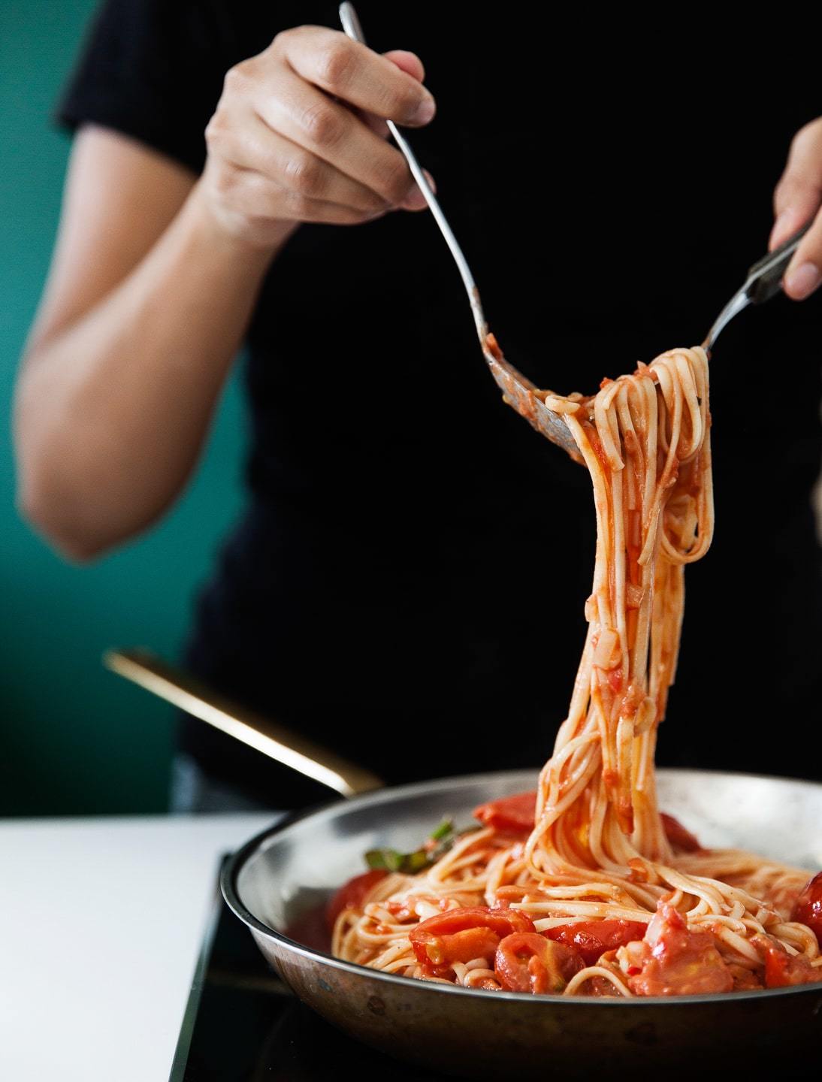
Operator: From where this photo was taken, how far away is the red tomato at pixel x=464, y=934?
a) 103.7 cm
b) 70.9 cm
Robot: b) 70.9 cm
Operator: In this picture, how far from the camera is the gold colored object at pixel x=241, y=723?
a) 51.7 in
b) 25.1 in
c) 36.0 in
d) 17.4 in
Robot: c) 36.0 in
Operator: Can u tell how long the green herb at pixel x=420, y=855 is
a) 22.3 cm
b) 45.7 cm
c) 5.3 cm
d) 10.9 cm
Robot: c) 5.3 cm
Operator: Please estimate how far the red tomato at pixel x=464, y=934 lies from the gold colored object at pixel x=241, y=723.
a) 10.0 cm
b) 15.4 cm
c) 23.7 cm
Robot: c) 23.7 cm
